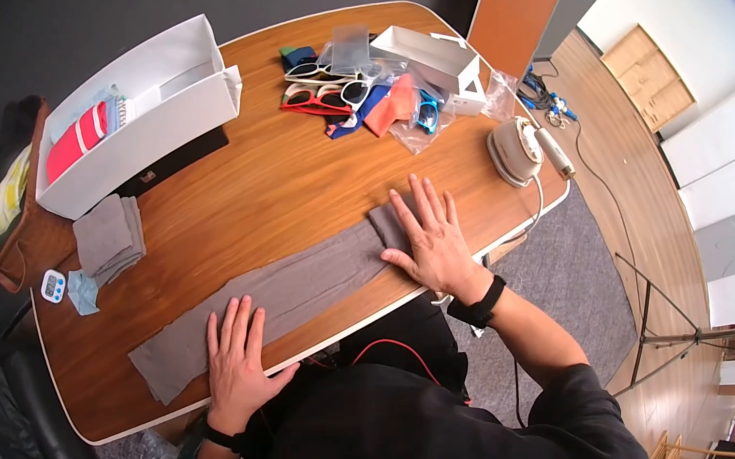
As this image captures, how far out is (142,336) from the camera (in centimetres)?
36.6

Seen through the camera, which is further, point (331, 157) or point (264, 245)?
point (331, 157)

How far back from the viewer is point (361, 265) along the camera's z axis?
472 millimetres

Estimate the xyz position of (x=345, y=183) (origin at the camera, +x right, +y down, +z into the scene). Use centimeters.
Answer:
(-3.8, -8.0, 51.1)

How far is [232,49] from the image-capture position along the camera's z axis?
57.4 cm

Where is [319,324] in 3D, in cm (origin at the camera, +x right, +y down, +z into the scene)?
(-7.4, 14.4, 43.4)

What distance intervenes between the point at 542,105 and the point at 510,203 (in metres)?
1.497

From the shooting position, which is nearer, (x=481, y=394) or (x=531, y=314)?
(x=531, y=314)

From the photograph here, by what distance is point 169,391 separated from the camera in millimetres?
354

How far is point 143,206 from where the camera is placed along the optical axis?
0.446 m

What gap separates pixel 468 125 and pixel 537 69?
1.699 m

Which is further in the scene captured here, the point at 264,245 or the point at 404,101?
the point at 404,101

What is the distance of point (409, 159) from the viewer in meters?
0.541

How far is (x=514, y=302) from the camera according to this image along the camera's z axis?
1.252 feet

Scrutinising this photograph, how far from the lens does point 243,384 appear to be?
1.156 feet

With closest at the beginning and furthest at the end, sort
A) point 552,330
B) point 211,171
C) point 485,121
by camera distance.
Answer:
point 552,330 → point 211,171 → point 485,121

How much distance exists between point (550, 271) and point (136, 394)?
5.277 feet

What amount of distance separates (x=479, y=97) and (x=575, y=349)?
50.4cm

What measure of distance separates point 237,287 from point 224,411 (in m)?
0.198

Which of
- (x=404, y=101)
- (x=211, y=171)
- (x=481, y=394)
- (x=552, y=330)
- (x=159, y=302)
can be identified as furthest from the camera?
(x=481, y=394)

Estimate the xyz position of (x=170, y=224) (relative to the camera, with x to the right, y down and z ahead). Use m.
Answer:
(-0.350, -0.016, 0.446)

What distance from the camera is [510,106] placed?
623 mm

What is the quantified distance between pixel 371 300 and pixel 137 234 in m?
0.424
